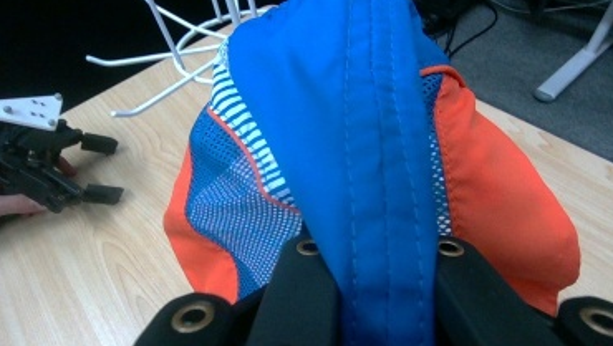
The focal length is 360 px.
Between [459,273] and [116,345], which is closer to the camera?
[459,273]

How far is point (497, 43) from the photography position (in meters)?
1.52

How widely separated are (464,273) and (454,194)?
0.04 m

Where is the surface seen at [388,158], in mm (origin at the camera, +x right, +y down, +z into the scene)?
(18, -3, 78)

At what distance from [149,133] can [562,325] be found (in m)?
0.54

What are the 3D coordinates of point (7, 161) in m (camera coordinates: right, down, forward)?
(-0.309, -0.012, 0.383)

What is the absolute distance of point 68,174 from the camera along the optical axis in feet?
1.58

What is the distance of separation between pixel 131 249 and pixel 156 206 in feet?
0.19

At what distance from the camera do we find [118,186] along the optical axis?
1.537 feet

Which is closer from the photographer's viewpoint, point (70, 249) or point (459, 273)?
point (459, 273)

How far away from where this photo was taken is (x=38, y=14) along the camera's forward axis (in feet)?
3.67

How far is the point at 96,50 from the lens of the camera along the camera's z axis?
4.177 feet

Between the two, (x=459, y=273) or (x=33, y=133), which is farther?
(x=33, y=133)

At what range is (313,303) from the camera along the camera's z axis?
0.203 ft

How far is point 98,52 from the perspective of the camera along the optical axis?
1.28m

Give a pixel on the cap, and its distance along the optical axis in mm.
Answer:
(362, 101), 84 mm

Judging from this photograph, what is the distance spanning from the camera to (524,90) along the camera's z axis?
132.4 centimetres

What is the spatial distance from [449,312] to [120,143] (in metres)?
0.54
